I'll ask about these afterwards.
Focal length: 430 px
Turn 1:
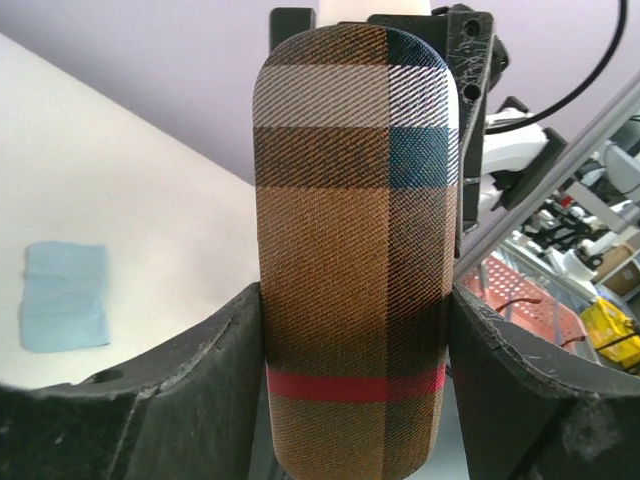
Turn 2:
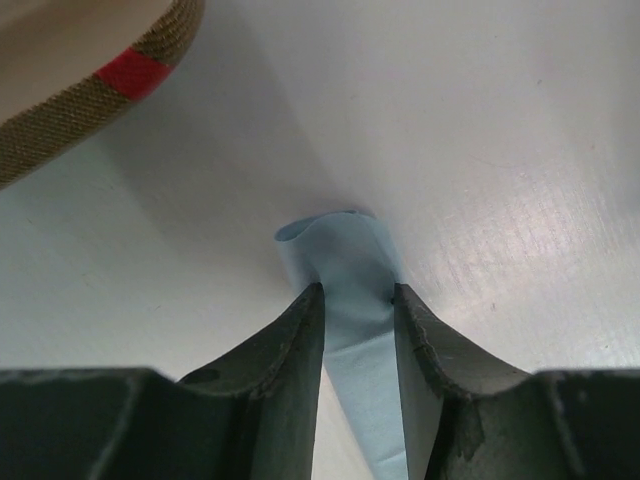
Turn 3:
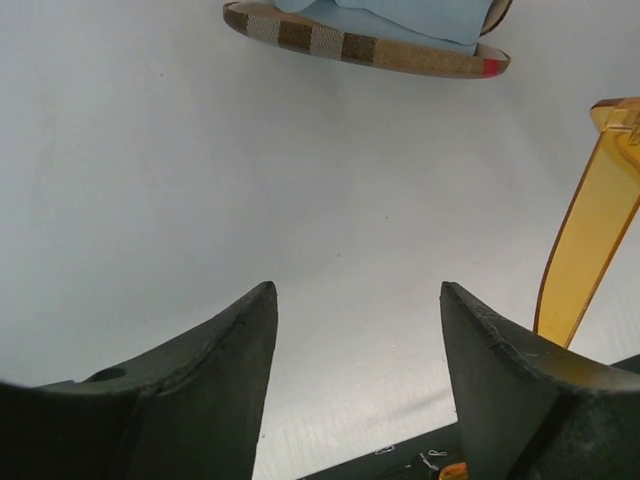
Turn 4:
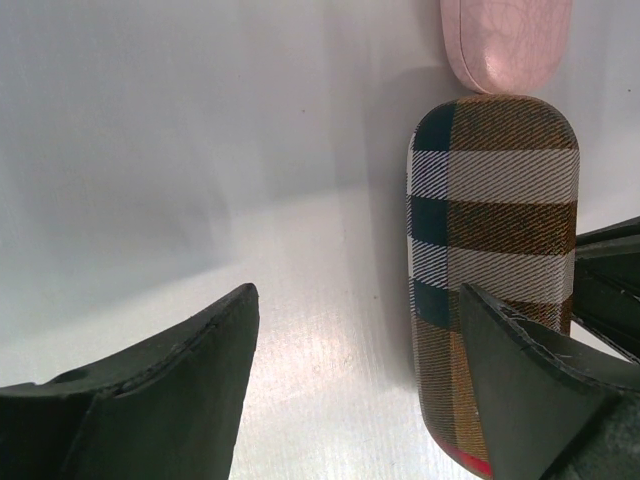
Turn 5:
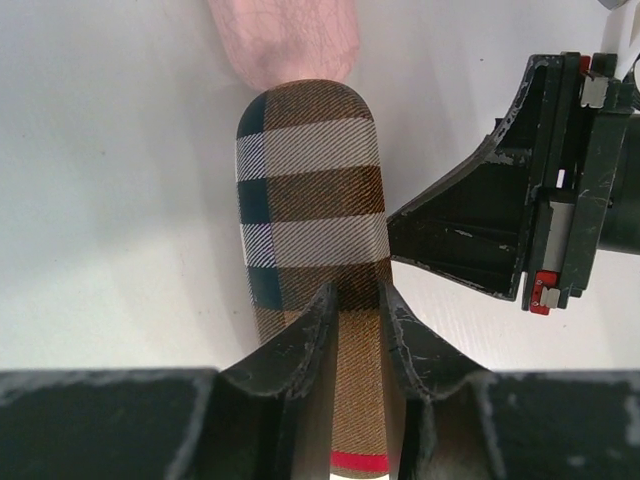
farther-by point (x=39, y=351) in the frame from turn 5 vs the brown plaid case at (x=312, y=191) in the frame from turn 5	3.6cm
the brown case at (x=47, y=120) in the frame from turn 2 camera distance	9.1cm
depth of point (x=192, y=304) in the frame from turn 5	20.2cm
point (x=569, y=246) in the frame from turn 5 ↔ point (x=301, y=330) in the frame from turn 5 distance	11.2cm
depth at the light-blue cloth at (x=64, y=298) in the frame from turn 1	45.3cm
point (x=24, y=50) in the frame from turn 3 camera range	27.5cm
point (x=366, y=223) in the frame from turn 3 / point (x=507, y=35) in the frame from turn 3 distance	15.5cm
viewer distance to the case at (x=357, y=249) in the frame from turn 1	12.2cm
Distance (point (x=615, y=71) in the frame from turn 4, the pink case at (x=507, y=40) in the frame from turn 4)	13.1cm
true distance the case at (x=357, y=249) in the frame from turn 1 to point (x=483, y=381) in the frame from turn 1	4.8cm
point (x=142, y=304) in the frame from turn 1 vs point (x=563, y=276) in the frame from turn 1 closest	point (x=142, y=304) in the frame from turn 1
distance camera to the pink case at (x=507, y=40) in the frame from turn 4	15.8cm
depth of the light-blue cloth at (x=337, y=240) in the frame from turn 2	14.3cm
